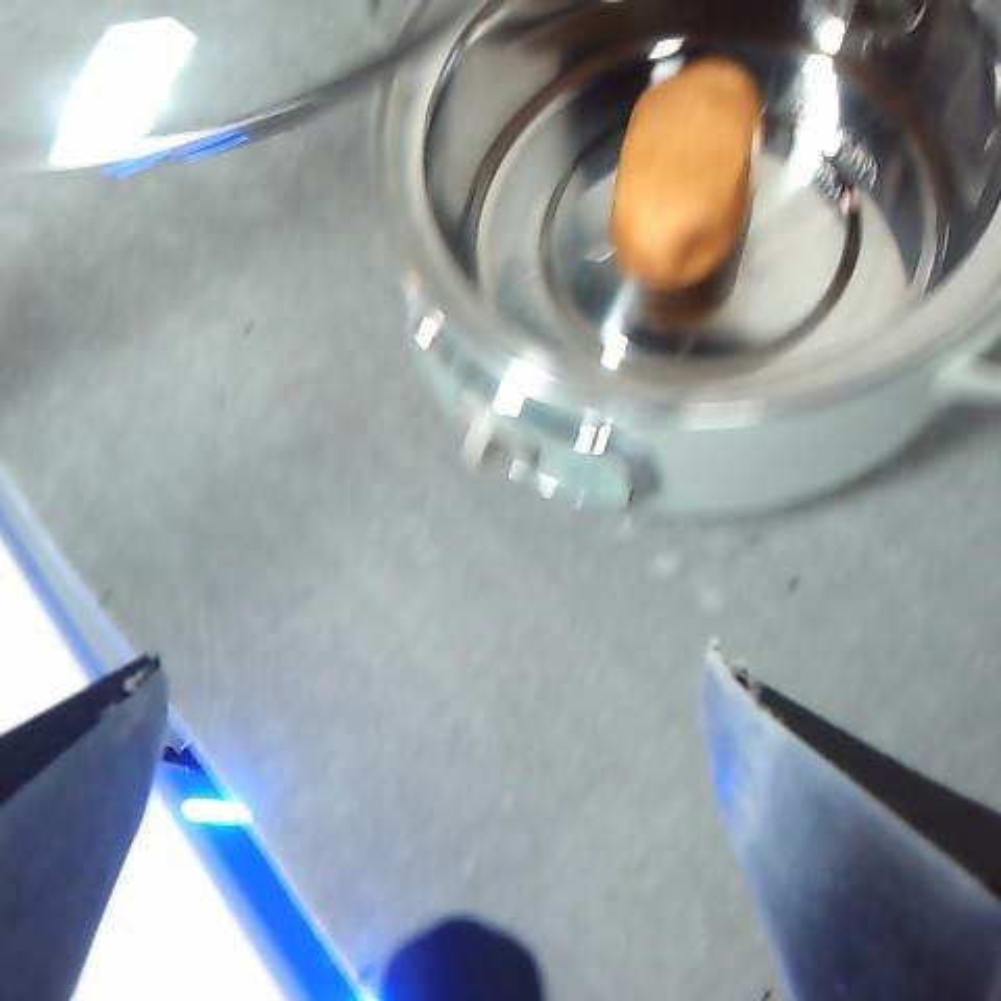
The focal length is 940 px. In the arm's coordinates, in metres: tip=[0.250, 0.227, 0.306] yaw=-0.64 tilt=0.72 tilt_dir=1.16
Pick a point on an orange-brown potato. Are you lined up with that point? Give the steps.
Orange-brown potato: pixel (687, 157)
Where the gripper would land if lowered vertically: (572, 770)
Error right in the picture ≈ 0.056 m
Error up in the picture ≈ 0.213 m
Picture right, in the arm's axes = (cos(yaw), sin(yaw)) = (cos(-0.64), sin(-0.64)) = (0.802, -0.597)
Picture up, in the arm's axes = (-sin(yaw), cos(yaw)) = (0.597, 0.802)
Move = error right × picture right + error up × picture up = 0.056 × (0.802, -0.597) + 0.213 × (0.597, 0.802) = (0.172, 0.137) m
New position = tip + move = (0.250, 0.227) + (0.172, 0.137) = (0.422, 0.364) m
Length of the move = √(0.172² + 0.137²) = 0.220 m
Lined up (within 0.02 m)? 0.220 ≥ 0.02, so no
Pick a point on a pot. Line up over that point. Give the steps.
Pot: pixel (926, 124)
Where the gripper would land if lowered vertically: (572, 770)
Error right in the picture ≈ 0.149 m
Error up in the picture ≈ 0.237 m
Picture right, in the arm's axes = (cos(yaw), sin(yaw)) = (cos(-0.64), sin(-0.64)) = (0.802, -0.597)
Picture up, in the arm's axes = (-sin(yaw), cos(yaw)) = (0.597, 0.802)
Move = error right × picture right + error up × picture up = 0.149 × (0.802, -0.597) + 0.237 × (0.597, 0.802) = (0.261, 0.101) m
New position = tip + move = (0.250, 0.227) + (0.261, 0.101) = (0.511, 0.328) m
Length of the move = √(0.261² + 0.101²) = 0.280 m
Lined up before moving (within 0.02 m)? 0.280 ≥ 0.02, so no
